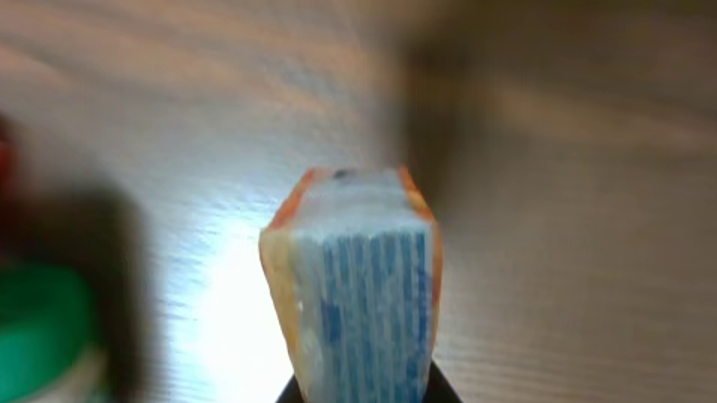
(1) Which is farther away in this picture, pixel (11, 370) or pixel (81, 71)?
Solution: Pixel (81, 71) sits farther back.
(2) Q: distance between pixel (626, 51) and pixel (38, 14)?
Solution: Around 20.3 centimetres, point to point.
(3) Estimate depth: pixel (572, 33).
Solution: 16.5 centimetres, roughly.
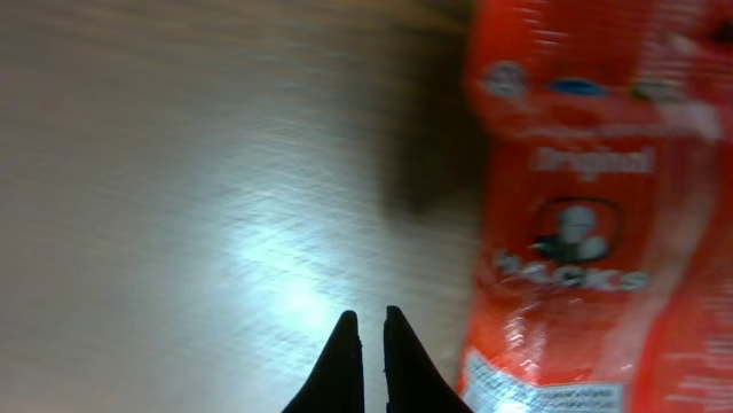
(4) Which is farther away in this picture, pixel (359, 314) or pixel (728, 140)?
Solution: Pixel (359, 314) sits farther back.
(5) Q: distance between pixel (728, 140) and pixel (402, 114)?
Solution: Around 8.3 centimetres, point to point.
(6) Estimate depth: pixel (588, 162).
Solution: 9.1 centimetres, roughly.
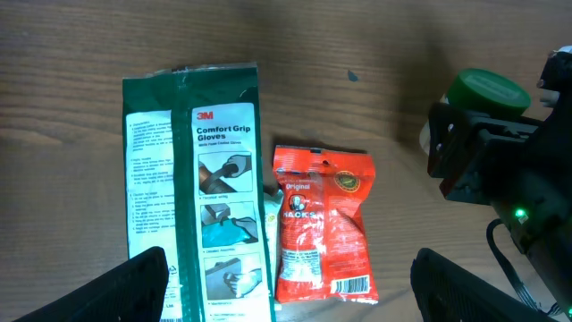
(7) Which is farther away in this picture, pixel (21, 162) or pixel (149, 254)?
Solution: Pixel (21, 162) sits farther back.
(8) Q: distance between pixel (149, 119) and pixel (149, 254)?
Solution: Around 22.6 centimetres, point to point.
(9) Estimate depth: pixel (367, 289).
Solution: 30.4 centimetres, roughly.
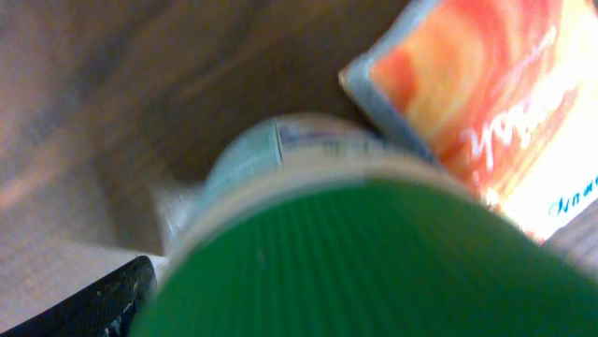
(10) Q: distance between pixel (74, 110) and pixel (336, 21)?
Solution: Around 8.2 centimetres, point to point.
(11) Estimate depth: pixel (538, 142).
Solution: 9.6 centimetres, roughly.
